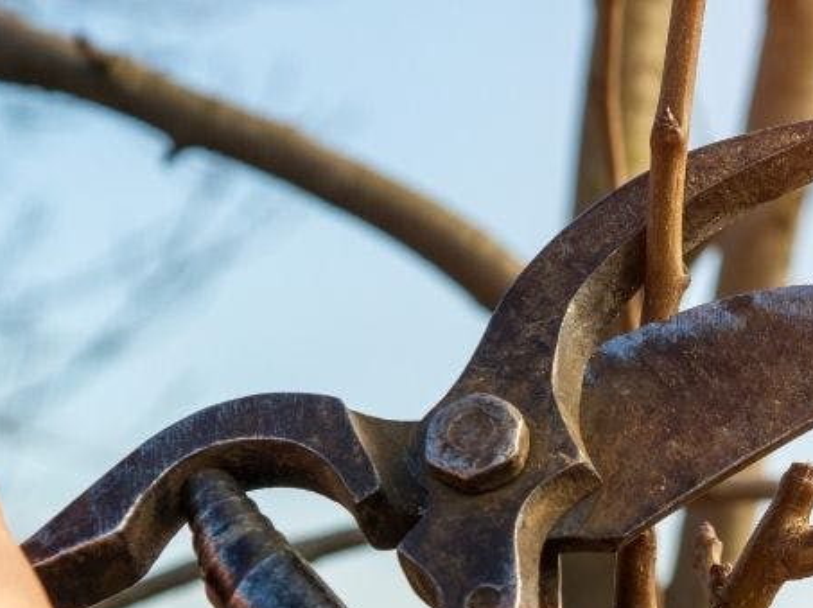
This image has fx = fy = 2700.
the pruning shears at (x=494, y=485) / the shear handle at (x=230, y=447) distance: 39mm.
